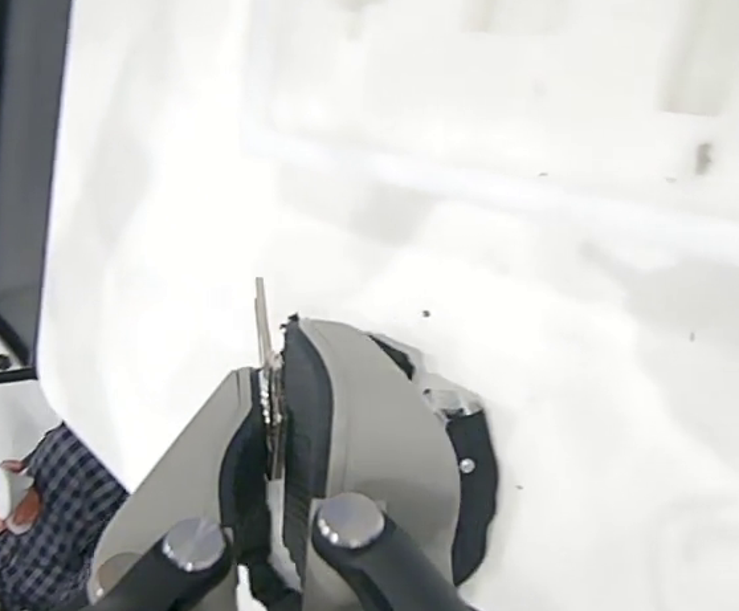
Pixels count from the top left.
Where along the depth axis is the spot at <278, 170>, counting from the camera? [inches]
17.4 in
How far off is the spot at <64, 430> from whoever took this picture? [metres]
0.828 m
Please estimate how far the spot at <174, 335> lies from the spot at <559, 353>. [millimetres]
332 mm
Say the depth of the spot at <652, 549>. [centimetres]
30.0 cm
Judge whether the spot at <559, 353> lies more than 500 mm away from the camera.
No
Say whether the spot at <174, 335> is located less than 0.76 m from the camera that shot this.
Yes
